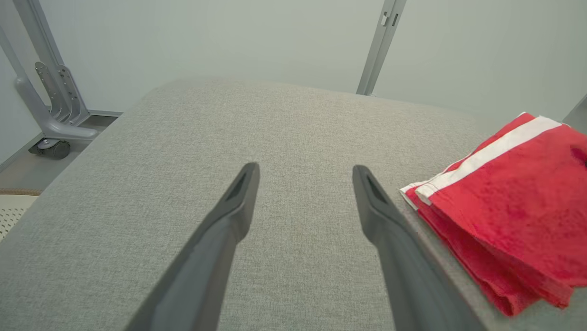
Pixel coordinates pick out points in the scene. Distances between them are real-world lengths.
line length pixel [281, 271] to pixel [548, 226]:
9.3 in
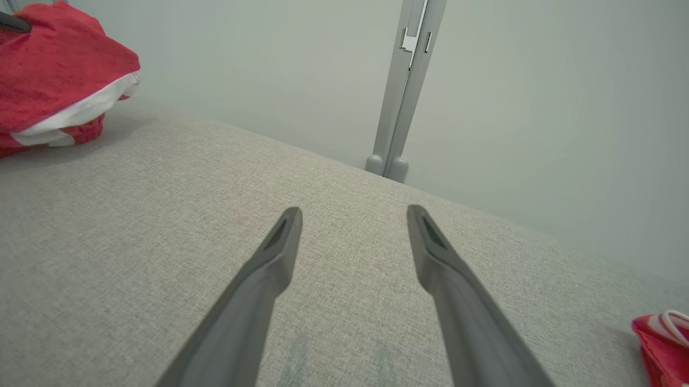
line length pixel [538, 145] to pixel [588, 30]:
7.3 in
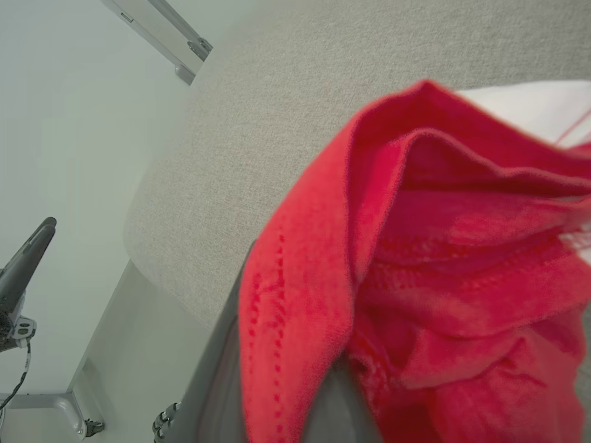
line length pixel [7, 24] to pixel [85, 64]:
7.5 in
